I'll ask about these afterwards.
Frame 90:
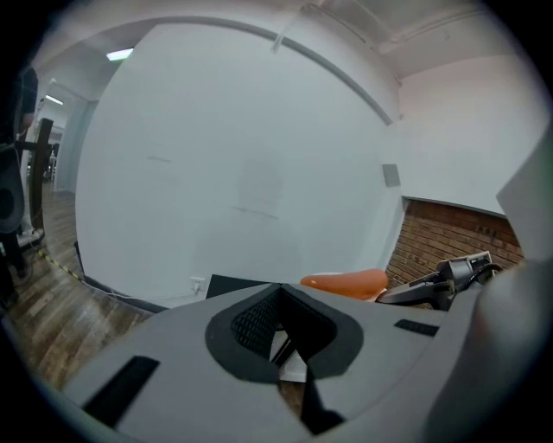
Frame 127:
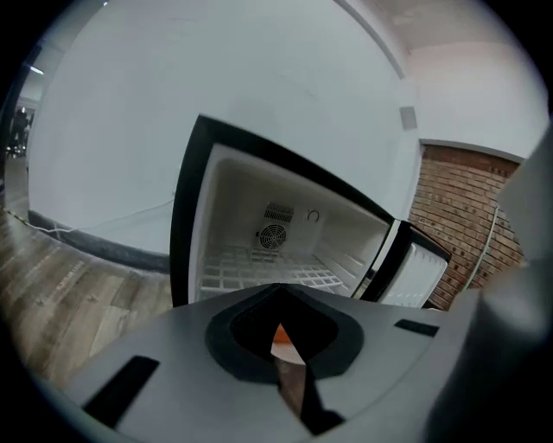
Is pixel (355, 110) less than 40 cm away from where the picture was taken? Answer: No
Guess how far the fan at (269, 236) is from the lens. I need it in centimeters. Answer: 37.0 cm
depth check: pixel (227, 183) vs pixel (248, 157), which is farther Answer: Pixel (227, 183)
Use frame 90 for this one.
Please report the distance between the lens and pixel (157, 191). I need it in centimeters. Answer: 51.8 cm
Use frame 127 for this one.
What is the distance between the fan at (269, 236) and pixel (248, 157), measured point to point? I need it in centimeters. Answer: 28.0 cm
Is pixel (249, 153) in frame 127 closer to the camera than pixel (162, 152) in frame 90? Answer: Yes
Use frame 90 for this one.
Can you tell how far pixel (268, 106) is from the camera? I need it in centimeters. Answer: 59.0 cm
